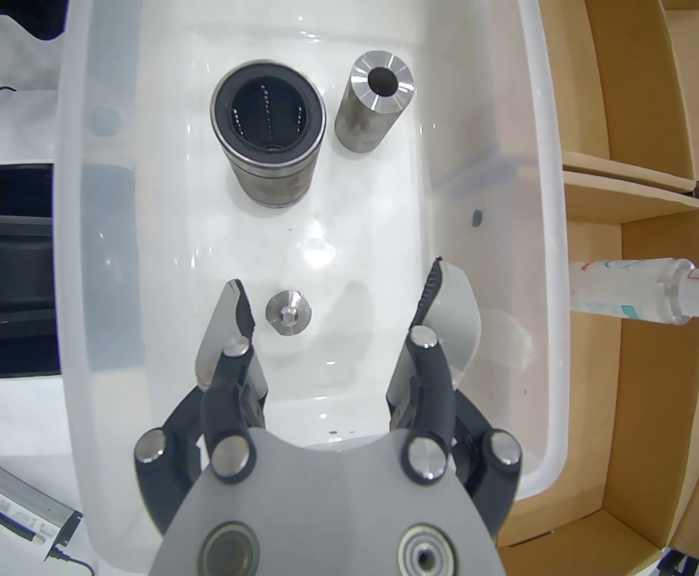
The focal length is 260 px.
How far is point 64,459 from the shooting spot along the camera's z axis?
0.359 metres

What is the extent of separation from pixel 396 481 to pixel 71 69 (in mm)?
155

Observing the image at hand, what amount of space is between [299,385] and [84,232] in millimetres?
152

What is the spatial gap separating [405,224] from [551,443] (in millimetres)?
155

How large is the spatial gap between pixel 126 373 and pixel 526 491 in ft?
0.777

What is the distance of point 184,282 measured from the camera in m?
0.174

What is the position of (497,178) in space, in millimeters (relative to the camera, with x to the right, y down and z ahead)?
(84, -53, 135)

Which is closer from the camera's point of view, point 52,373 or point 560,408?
point 560,408

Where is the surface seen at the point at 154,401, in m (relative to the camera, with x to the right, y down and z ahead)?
(-0.124, 0.083, 0.171)

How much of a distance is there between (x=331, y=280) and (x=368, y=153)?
0.100 meters

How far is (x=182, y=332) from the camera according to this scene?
0.174m

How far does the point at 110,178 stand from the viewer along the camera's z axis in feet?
0.534

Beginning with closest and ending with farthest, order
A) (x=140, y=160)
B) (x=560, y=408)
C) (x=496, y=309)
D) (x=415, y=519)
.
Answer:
1. (x=415, y=519)
2. (x=560, y=408)
3. (x=496, y=309)
4. (x=140, y=160)

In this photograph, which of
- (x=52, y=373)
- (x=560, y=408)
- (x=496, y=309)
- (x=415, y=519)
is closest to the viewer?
(x=415, y=519)

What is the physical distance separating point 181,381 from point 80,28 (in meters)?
0.185

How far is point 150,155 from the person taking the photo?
0.168 metres

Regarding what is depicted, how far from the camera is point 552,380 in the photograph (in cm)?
11.1

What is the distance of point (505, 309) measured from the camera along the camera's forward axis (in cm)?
13.4

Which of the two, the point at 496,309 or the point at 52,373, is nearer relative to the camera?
the point at 496,309

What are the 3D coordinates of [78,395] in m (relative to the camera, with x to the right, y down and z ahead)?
(-0.083, 0.038, 0.078)

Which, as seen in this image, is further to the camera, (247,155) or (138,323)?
(138,323)

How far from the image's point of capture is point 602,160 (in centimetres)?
15.4

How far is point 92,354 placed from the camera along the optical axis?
0.084m
